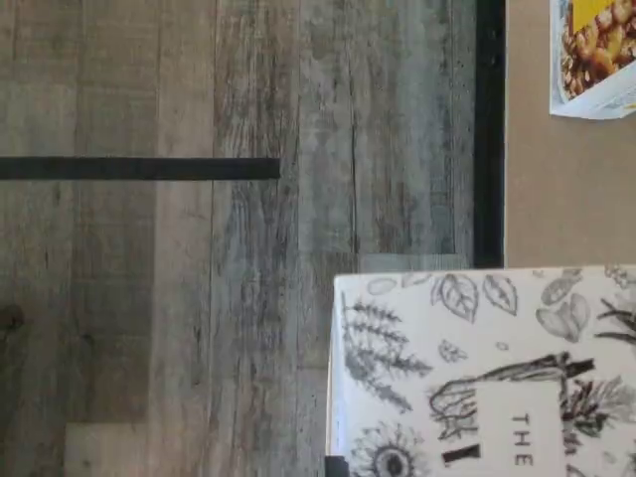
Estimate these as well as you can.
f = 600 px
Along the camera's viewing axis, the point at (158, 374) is 48.8 centimetres out.
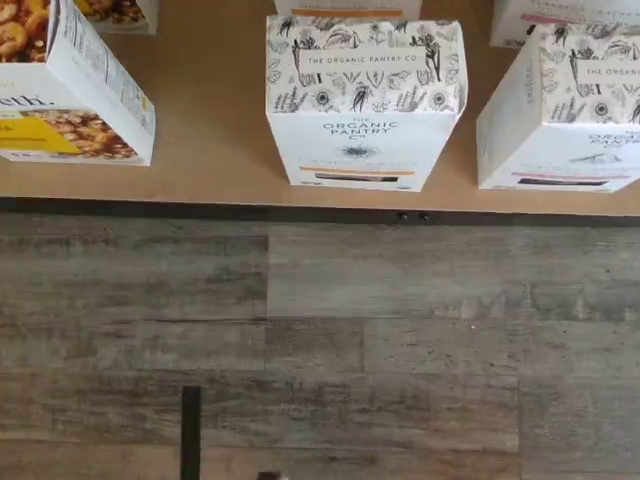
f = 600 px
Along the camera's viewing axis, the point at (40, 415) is 59.8 centimetres out.
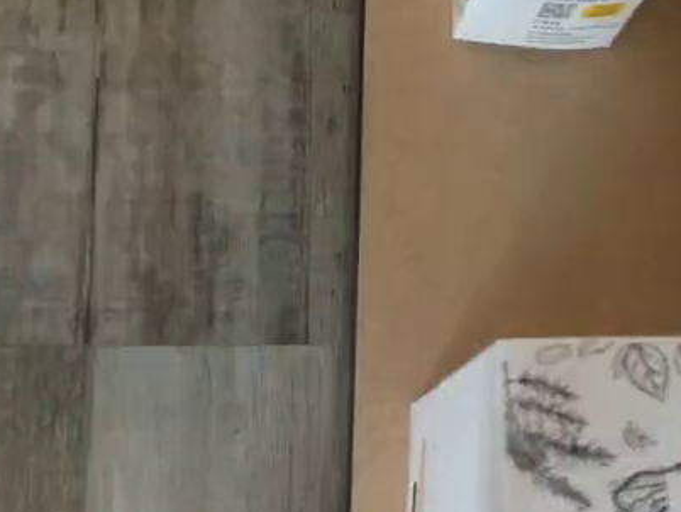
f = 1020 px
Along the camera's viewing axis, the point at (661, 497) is 15.3 centimetres out.
